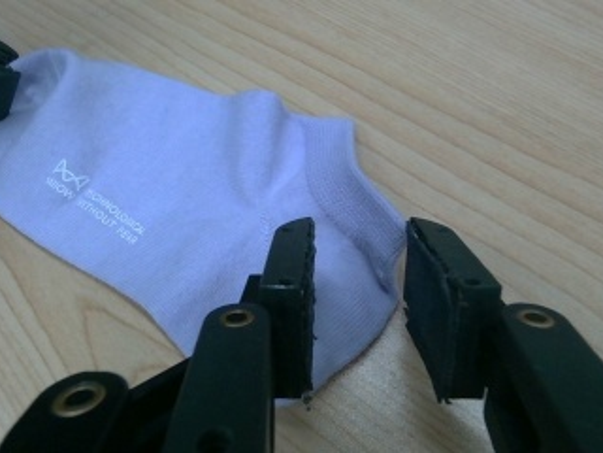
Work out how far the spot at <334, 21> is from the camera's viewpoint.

Estimated at 7.2 inches.

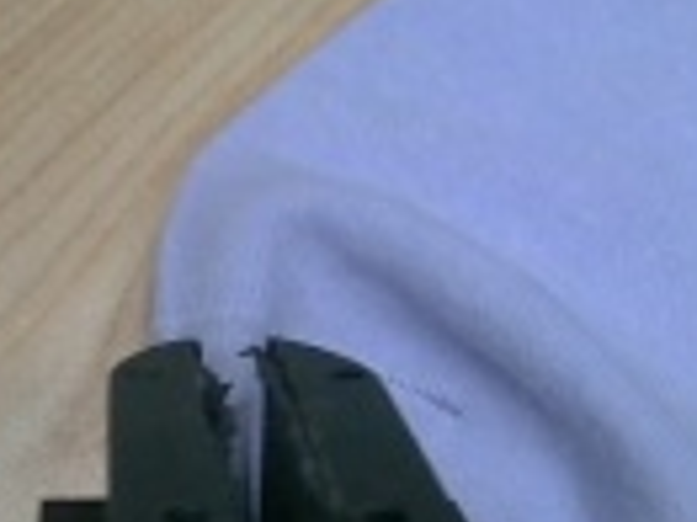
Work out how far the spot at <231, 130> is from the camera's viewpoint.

Estimated at 5.4 inches.

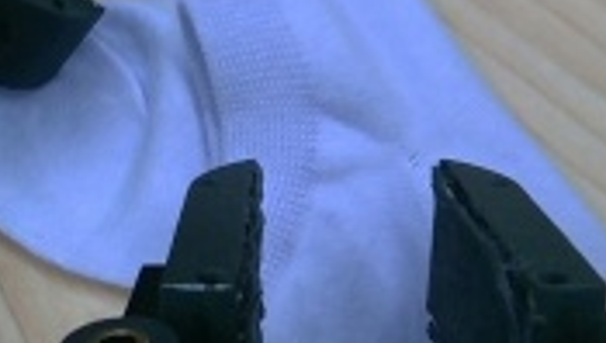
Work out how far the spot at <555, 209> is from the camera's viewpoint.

Estimated at 5.4 inches.

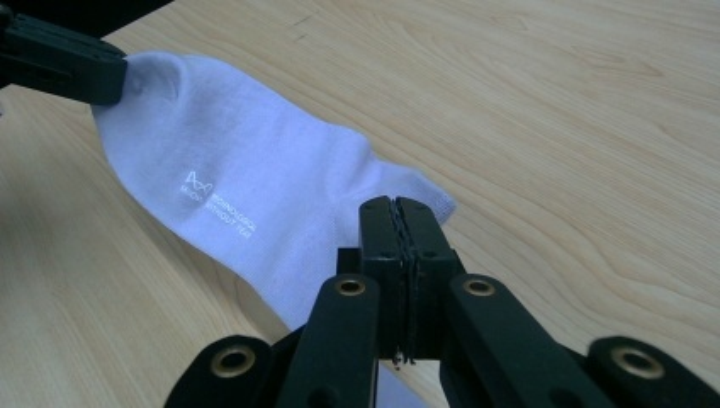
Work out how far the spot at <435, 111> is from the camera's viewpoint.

Estimated at 9.9 inches.

